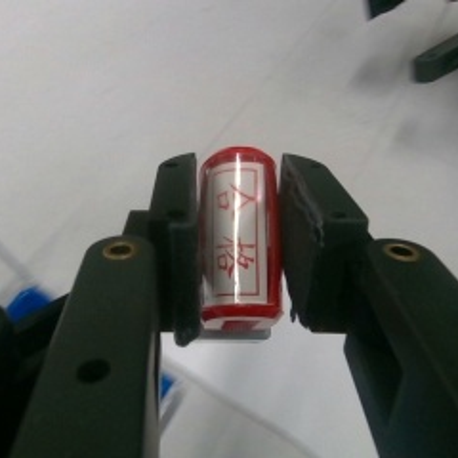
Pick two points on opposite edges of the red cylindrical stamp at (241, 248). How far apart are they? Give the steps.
Real size ≈ 4.7 cm
Edge pixels: (241, 147), (241, 329)
Apparent size = 329 − 147 = 182 px
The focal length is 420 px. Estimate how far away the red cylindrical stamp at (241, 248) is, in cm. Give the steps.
Depth = focal length × real size ÷ apparent size = 420 × 4.7 ÷ 182 = 10.8 cm
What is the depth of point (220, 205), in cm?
10.7
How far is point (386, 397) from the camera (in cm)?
7.1
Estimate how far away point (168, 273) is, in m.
0.09
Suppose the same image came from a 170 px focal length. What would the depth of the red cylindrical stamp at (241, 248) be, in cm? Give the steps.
Depth = focal length × real size ÷ apparent size = 170 × 4.7 ÷ 182 = 4.4 cm
